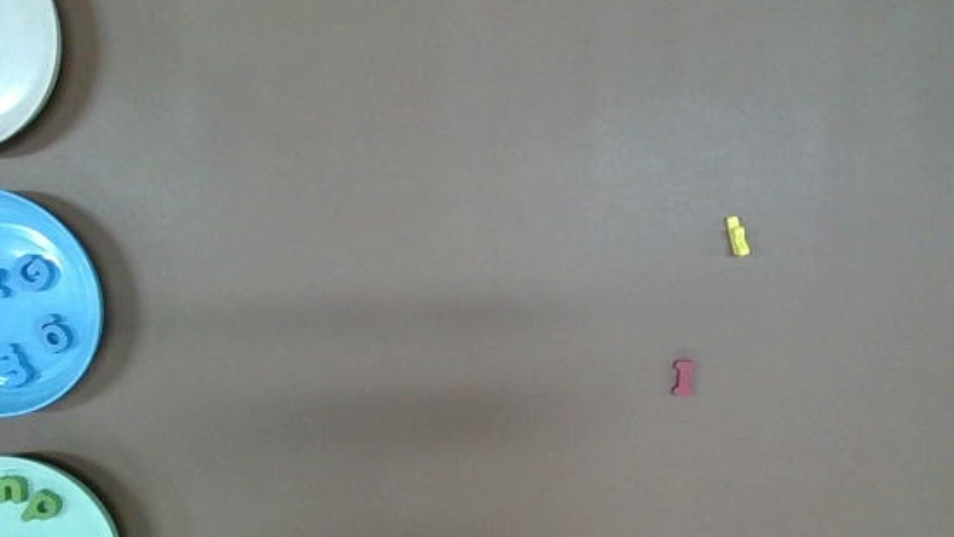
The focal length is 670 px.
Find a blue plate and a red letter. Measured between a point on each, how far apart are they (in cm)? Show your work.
Blue plate: at (85, 316), depth ≈ 58.3 cm
Red letter: at (684, 378), depth ≈ 59.2 cm
Gap across the image ≈ 53.0 cm
Depth gap = 59.2 − 58.3 = 0.9 cm
Distance = √(gap across the image² + depth gap²) = √(53.0² + 0.9²) = 53.0 cm
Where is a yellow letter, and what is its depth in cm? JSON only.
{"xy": [740, 236], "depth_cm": 56.5}
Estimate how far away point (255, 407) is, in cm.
60.4
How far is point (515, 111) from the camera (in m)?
0.567
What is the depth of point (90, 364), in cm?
60.2
